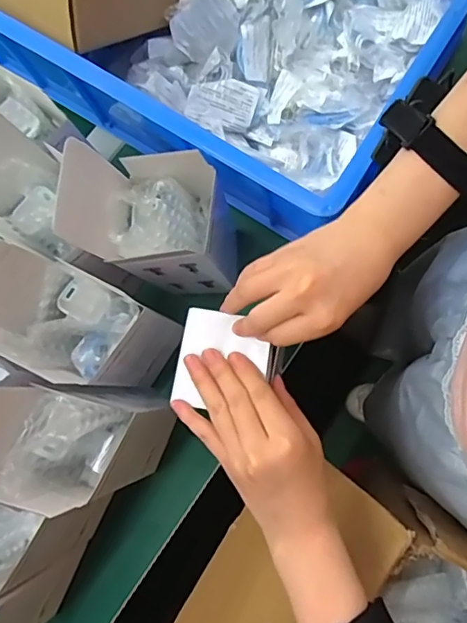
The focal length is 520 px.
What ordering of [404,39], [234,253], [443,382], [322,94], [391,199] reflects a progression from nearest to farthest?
1. [391,199]
2. [443,382]
3. [404,39]
4. [322,94]
5. [234,253]

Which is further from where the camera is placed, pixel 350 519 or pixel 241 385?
pixel 350 519

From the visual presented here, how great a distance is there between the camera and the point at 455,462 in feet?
1.356

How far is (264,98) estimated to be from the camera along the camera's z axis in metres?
0.545

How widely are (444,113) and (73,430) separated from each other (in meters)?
0.315

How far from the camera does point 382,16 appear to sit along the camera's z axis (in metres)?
0.488

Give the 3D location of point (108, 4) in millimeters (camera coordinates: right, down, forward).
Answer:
(-110, -275, 459)

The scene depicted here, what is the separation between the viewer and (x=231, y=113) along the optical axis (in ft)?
1.788

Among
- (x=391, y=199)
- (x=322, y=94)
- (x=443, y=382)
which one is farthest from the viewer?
(x=322, y=94)

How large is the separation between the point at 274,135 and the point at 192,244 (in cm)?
20.0

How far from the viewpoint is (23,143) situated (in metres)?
0.396

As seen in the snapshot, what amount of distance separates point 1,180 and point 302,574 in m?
0.349

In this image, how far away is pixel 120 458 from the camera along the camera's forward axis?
1.656 ft

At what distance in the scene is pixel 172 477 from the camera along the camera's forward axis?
2.030ft

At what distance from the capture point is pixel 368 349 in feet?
3.972

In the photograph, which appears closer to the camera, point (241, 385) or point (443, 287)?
point (241, 385)

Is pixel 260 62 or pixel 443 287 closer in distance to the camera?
pixel 443 287

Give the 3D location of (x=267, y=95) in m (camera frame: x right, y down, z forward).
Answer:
(0.038, -0.237, 0.548)

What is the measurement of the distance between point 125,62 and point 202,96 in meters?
0.081

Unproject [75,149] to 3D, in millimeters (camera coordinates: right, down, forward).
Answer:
(-103, -109, 352)

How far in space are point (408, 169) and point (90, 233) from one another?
0.220 meters

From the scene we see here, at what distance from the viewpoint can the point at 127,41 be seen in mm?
506

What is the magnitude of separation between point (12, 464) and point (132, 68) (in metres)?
0.376
